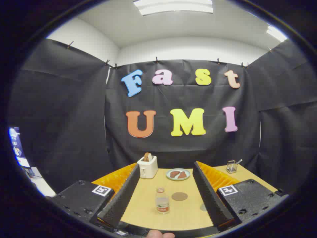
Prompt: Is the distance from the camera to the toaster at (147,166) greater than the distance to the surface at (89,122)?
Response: No

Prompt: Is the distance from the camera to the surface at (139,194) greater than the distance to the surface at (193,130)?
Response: No

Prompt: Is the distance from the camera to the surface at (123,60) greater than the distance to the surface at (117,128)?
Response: Yes

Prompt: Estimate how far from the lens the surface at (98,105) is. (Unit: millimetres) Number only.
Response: 1066

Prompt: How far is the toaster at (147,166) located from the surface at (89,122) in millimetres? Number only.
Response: 768

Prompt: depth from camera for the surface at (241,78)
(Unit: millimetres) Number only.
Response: 921

